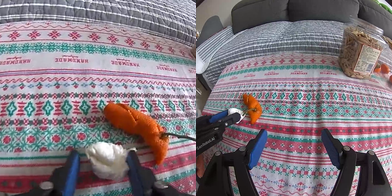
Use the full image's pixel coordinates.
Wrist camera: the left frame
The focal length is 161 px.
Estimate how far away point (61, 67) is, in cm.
17.3
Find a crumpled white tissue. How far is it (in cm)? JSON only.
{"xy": [108, 164], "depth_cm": 11.4}
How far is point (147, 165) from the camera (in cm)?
13.7
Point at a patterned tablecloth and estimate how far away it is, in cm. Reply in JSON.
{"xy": [31, 97], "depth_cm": 14.5}
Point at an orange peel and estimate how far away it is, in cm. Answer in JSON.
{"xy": [141, 128], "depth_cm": 14.0}
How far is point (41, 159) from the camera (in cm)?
11.8
